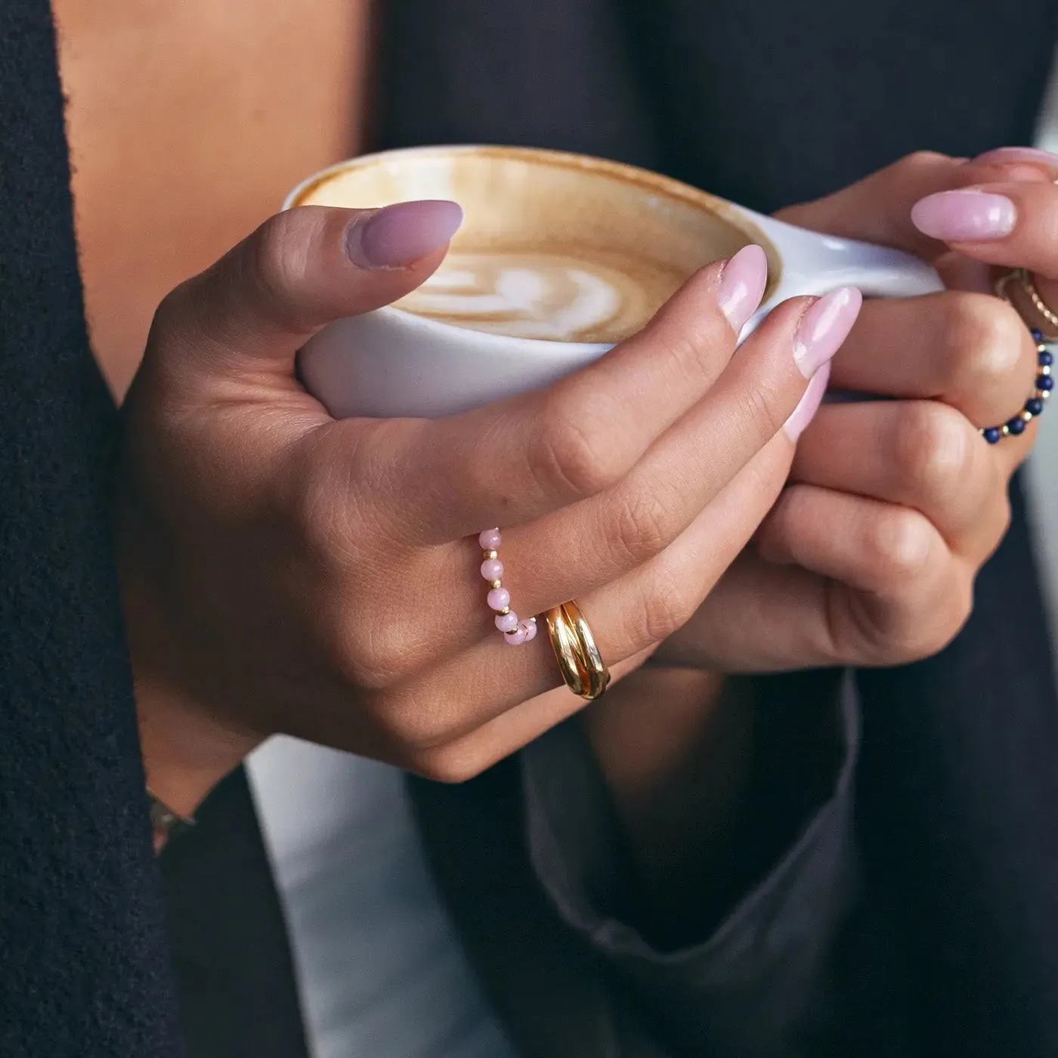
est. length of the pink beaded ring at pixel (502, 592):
2.2 centimetres.
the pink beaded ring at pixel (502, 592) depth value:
28.1 centimetres.
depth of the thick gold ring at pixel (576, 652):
29.6 centimetres.
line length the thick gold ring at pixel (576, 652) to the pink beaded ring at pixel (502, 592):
2.3 centimetres.
